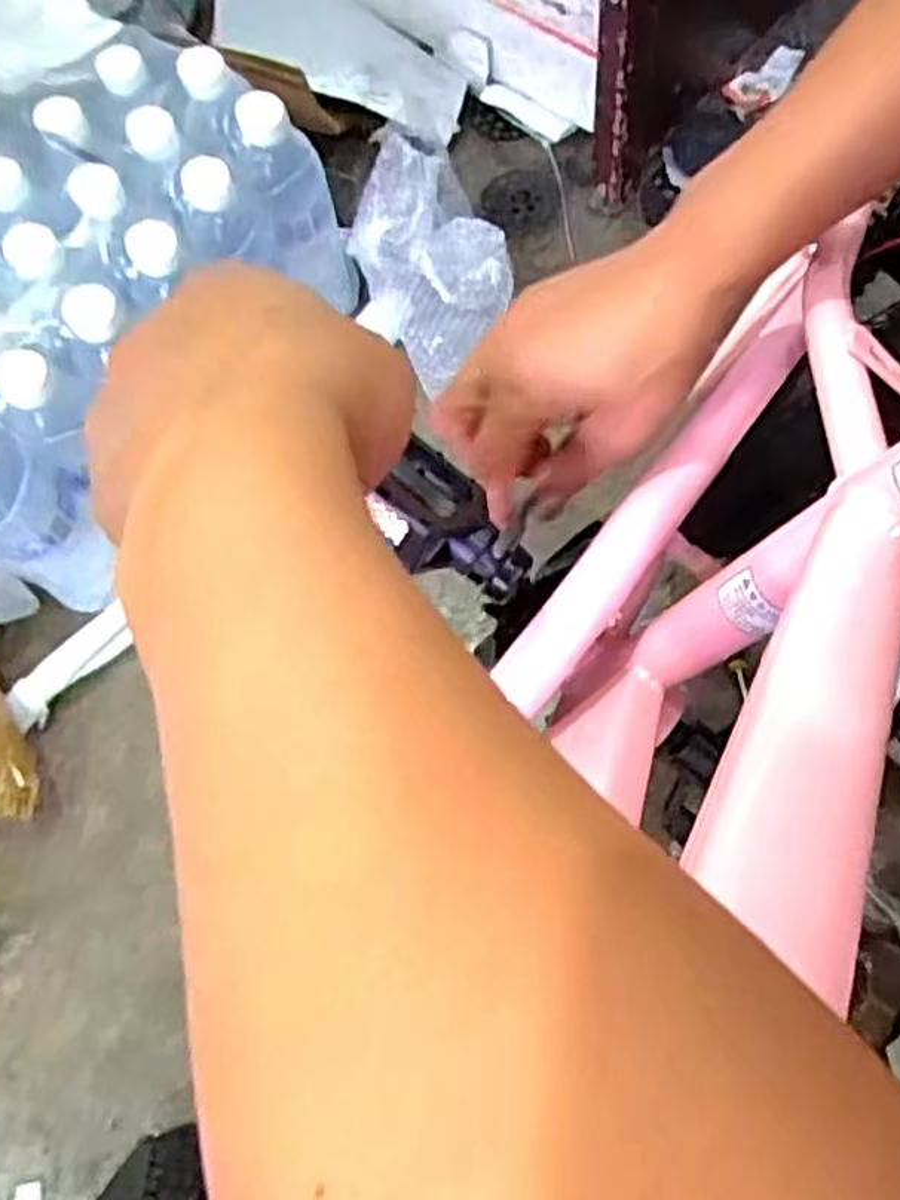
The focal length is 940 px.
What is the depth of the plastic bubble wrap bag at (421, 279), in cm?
80.5
